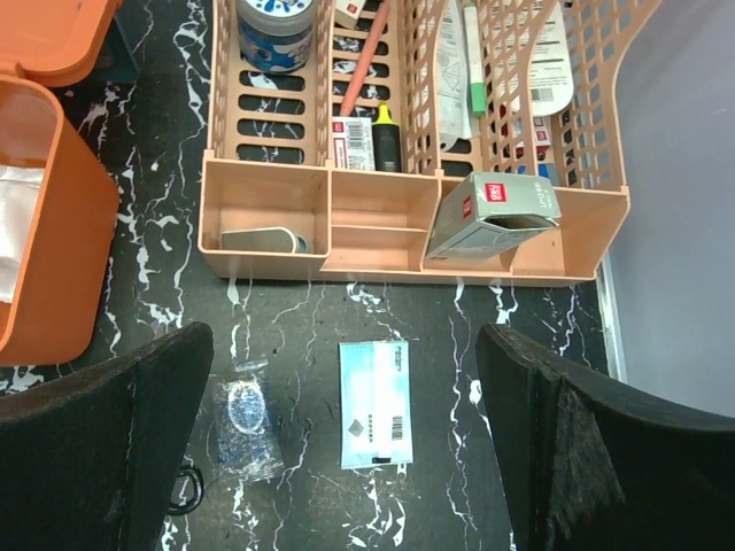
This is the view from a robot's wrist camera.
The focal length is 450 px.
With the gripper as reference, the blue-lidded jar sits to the left.
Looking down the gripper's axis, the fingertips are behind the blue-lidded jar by 29.1 centimetres.
